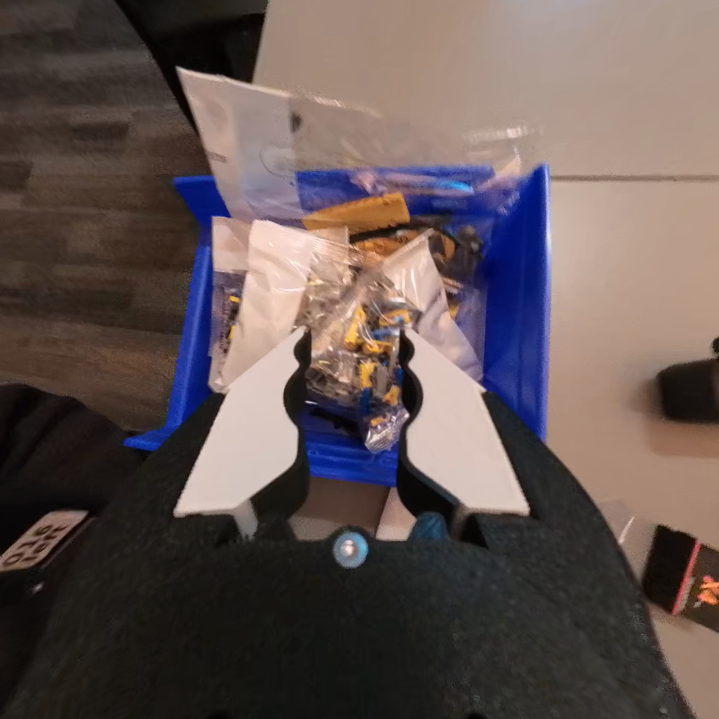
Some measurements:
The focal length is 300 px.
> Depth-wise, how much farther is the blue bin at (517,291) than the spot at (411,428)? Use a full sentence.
The blue bin at (517,291) is farther from the camera than the spot at (411,428) by 0.134 m.
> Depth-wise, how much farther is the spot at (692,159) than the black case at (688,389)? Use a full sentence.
The spot at (692,159) is farther from the camera than the black case at (688,389) by 0.067 m.
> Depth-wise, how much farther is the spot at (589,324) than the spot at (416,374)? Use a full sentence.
The spot at (589,324) is farther from the camera than the spot at (416,374) by 0.170 m.
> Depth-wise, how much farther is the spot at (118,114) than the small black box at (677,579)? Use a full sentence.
The spot at (118,114) is farther from the camera than the small black box at (677,579) by 1.174 m.
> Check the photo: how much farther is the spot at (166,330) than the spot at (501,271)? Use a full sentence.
The extra depth of the spot at (166,330) over the spot at (501,271) is 0.926 m.
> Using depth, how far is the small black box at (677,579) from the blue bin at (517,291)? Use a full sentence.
The segment joining the small black box at (677,579) and the blue bin at (517,291) has a length of 0.235 m.
